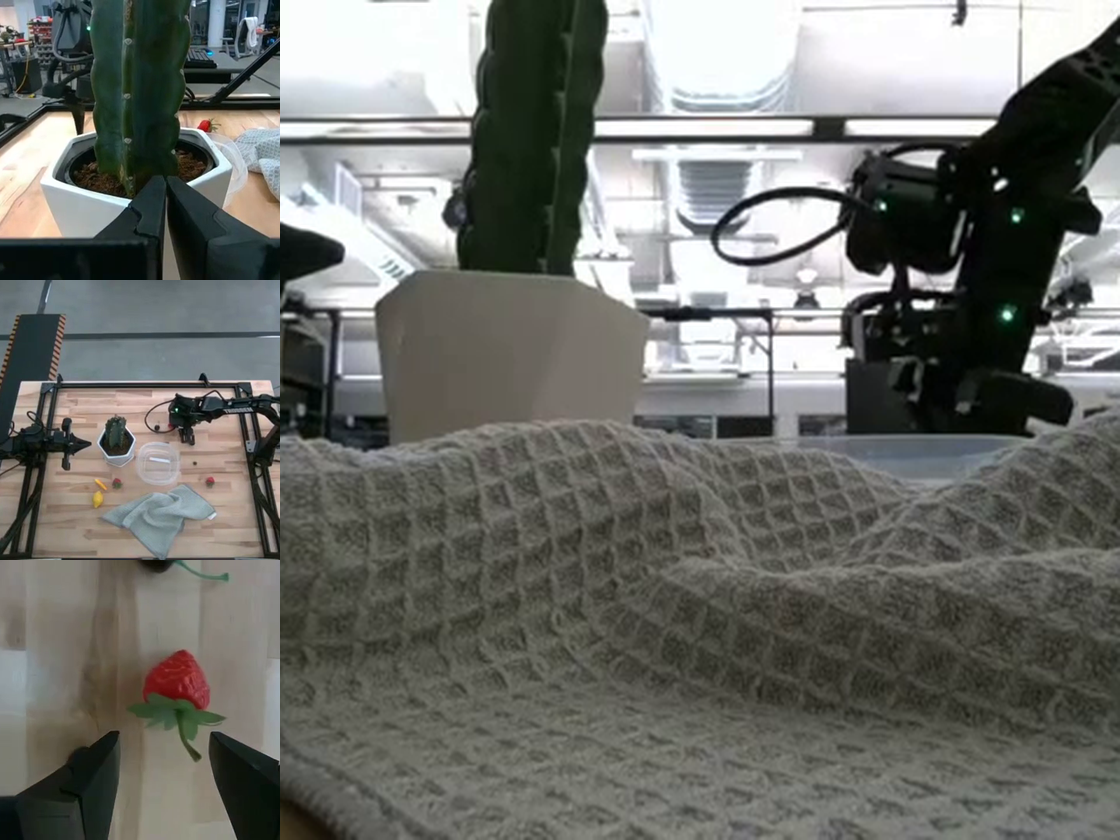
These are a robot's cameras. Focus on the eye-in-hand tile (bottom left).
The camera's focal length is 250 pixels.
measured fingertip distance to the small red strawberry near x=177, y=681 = 3 cm
